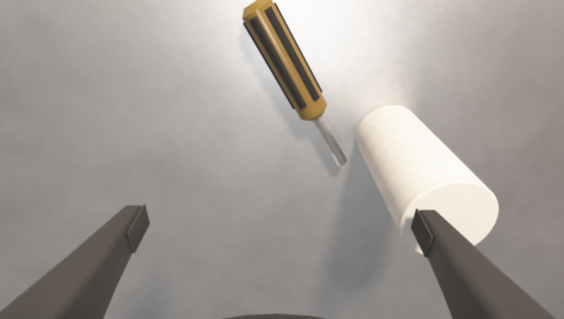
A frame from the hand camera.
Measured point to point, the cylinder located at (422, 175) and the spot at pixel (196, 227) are 15 cm apart.
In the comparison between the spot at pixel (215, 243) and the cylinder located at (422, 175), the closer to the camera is the cylinder located at (422, 175).
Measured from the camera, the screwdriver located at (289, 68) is 16 cm away.
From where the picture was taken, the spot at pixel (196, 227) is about 23 cm away.
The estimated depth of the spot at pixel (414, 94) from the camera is 18 cm.
